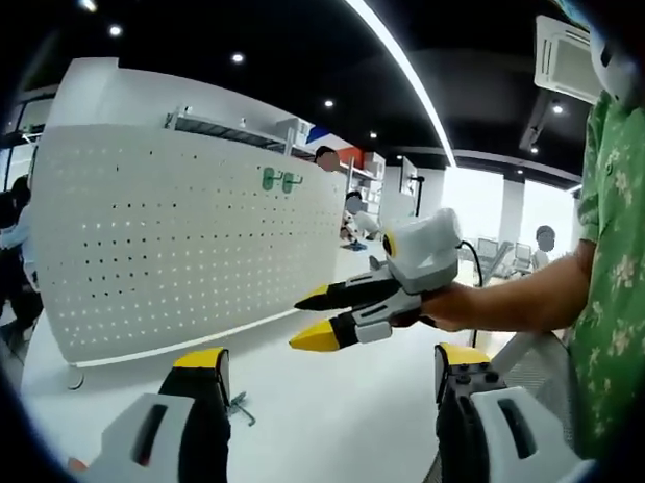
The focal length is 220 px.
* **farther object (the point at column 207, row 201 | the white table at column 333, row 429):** The point at column 207, row 201.
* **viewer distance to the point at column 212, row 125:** 191.4 centimetres.
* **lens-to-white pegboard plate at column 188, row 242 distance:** 31.0 centimetres.
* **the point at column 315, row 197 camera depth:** 52.7 centimetres.
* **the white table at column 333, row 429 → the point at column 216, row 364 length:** 23.7 centimetres.
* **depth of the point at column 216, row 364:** 8.2 centimetres.
